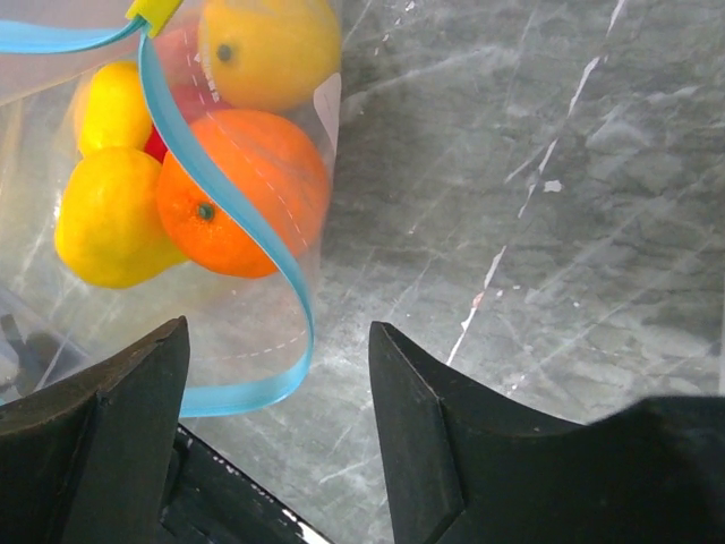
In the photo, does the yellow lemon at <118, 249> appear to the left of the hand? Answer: Yep
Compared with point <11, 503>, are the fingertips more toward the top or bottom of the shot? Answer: Top
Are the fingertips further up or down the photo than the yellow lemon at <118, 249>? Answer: Down
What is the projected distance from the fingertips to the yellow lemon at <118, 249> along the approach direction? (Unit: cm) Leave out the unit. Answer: 7.2
